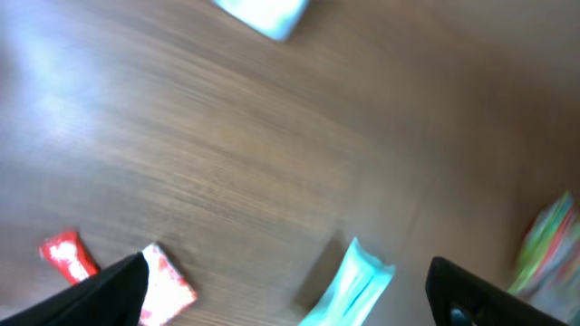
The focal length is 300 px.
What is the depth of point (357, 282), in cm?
36.6
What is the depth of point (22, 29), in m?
0.312
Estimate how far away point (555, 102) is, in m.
0.530
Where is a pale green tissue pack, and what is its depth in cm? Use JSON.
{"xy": [363, 277], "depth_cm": 36.9}
